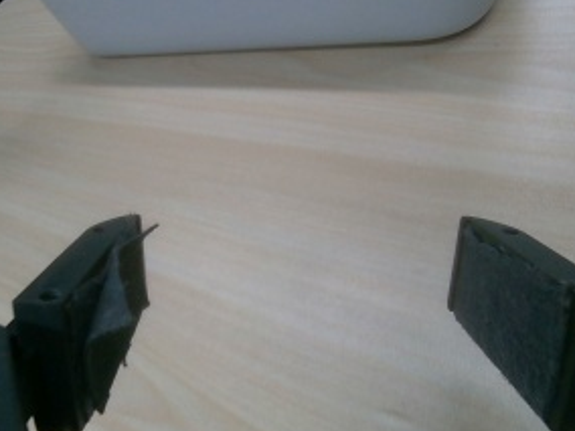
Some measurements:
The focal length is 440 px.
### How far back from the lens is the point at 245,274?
184 mm

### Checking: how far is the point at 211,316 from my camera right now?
178 mm

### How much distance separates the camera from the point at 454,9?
206 mm

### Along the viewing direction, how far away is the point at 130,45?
297 mm

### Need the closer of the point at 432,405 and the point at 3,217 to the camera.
the point at 432,405

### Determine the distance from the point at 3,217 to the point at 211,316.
166 mm

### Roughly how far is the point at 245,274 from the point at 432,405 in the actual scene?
83 mm

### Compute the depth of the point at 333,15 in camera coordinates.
226 mm

